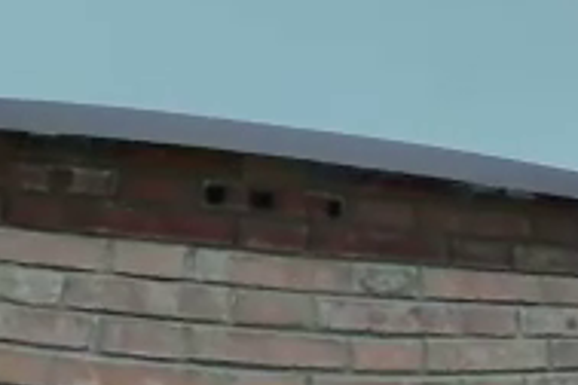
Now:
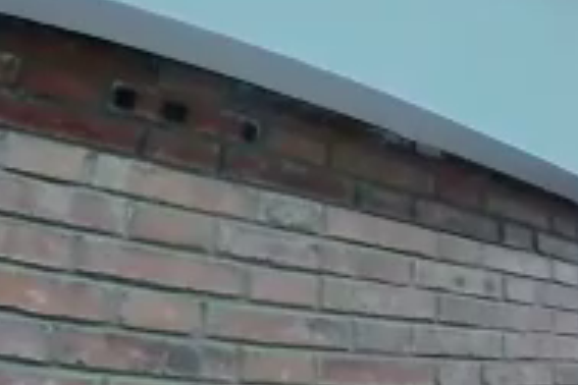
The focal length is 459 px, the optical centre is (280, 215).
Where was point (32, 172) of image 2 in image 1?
[139, 274]
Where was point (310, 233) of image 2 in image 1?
[407, 298]
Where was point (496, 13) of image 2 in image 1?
[563, 40]
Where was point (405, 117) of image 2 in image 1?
[485, 168]
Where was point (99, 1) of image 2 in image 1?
[177, 116]
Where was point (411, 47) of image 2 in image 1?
[479, 97]
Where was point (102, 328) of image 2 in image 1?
out of view
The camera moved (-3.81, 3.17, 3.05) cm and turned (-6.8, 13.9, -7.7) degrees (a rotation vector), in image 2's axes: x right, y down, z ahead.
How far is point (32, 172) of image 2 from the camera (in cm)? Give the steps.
In image 1: (139, 274)
Lens distortion: too large to triangulate
Depth ≈ 58.1 cm
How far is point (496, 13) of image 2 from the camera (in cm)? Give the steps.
In image 1: (563, 40)
Lens distortion: too large to triangulate
Depth ≈ 89.2 cm
